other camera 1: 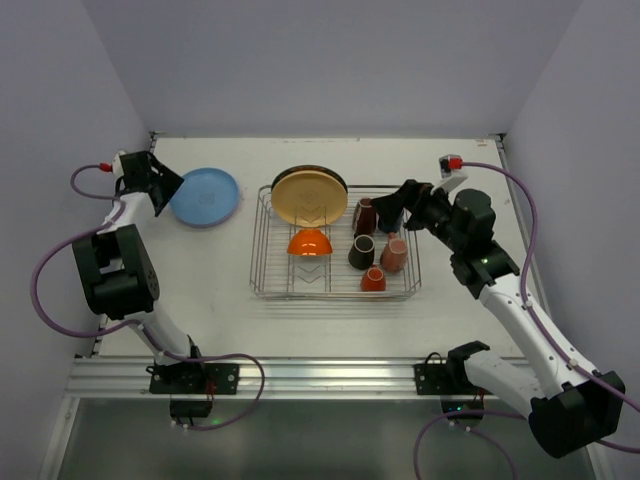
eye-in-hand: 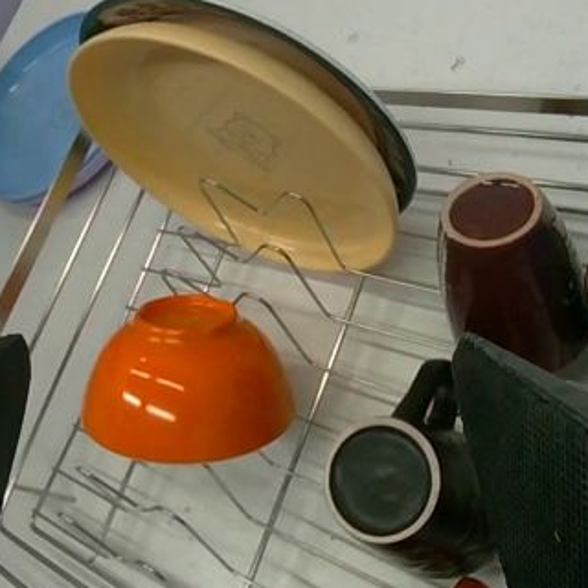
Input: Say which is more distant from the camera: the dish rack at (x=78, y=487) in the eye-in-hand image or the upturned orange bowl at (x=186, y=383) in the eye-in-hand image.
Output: dish rack
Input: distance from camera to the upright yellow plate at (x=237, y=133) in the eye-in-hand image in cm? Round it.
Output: 39
